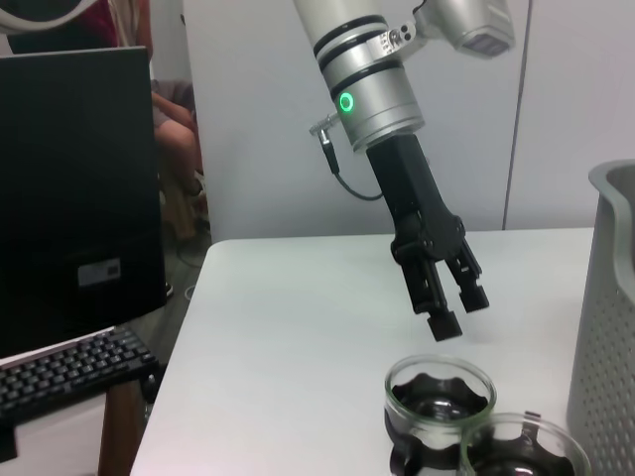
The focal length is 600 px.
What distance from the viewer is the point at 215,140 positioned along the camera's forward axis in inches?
29.52

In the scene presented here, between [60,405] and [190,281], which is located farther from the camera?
[190,281]

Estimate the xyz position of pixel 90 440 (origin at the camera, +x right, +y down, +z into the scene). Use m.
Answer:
(-0.277, 0.238, 0.722)

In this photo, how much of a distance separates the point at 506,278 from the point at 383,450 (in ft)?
0.929

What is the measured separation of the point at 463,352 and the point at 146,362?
1.543ft

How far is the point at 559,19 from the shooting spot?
67.7 cm

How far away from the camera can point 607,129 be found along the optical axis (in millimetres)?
735

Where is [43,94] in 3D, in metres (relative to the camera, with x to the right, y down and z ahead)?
(-0.274, -0.144, 0.595)

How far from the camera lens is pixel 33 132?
60.7 cm

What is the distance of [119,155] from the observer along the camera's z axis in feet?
2.179

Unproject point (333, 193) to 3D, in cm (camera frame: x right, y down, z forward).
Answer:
(1.4, -6.1, 77.4)

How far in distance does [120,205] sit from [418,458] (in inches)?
18.04

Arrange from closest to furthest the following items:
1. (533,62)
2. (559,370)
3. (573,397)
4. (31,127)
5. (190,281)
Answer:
(573,397), (559,370), (31,127), (533,62), (190,281)

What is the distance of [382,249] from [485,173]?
0.174 meters

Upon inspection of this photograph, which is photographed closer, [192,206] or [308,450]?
[308,450]

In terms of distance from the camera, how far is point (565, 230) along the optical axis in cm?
74.4

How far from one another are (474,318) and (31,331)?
0.511 m

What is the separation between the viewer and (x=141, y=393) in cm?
82.4

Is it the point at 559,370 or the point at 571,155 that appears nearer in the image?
the point at 559,370

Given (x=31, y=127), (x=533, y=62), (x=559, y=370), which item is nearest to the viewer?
(x=559, y=370)

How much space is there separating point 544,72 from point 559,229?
19.0cm

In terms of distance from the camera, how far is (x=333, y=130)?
73.8 centimetres

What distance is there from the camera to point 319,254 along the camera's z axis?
2.295ft
